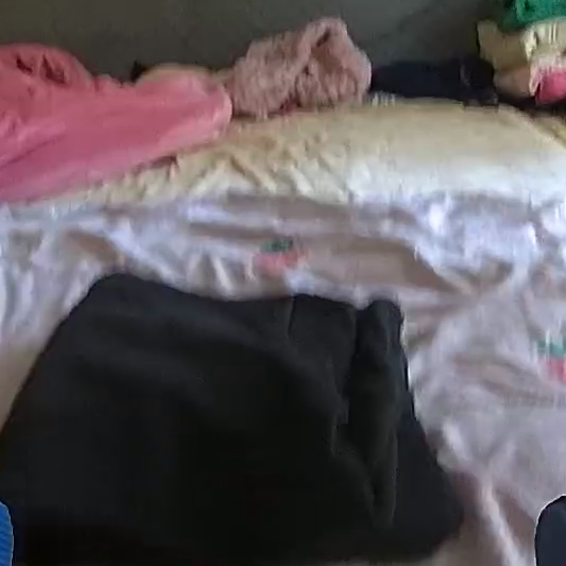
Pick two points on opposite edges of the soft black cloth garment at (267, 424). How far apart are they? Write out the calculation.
Actual size ~ 19.7 cm
Edge pixels: (7, 418), (422, 429)
Size in pixels = sqrt((422 - 7)**2 + (429 - 418)**2) = 415 px
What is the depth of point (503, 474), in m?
0.29
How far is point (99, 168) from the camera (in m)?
1.07
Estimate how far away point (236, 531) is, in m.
0.24
